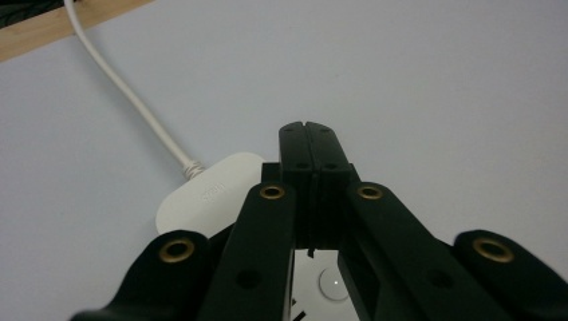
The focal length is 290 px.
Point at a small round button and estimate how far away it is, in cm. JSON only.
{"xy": [334, 284], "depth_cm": 13.0}
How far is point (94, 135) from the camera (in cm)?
22.1
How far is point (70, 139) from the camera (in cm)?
22.0
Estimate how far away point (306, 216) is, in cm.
8.8
